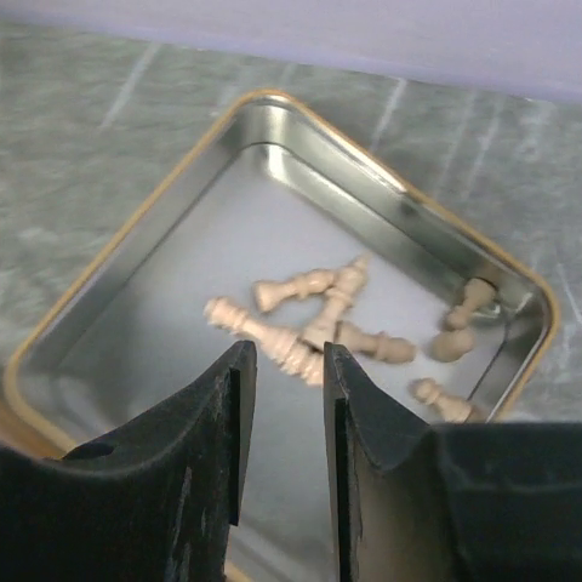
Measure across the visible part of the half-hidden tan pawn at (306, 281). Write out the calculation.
Real size: about 4.5 cm
Opposite edges: (255, 299), (335, 272)
Size in pixels = sqrt((335 - 255)^2 + (299 - 272)^2) = 84 px
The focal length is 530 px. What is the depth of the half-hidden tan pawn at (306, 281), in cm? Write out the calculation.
Depth = focal length * real size / size in pixels = 530 * 4.5 / 84 = 28.4 cm
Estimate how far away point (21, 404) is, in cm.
20.9
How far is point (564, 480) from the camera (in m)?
0.032
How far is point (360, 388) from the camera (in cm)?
10.6
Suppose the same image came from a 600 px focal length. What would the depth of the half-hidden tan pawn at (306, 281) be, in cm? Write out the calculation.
Depth = focal length * real size / size in pixels = 600 * 4.5 / 84 = 32.1 cm
